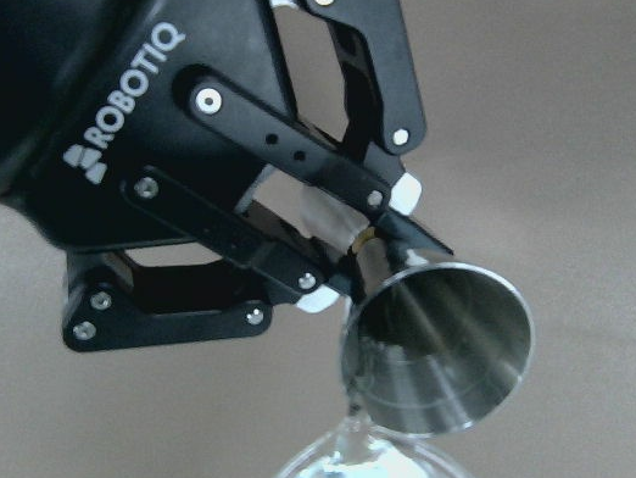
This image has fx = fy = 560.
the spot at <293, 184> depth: 31cm
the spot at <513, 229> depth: 31cm
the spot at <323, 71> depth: 29cm
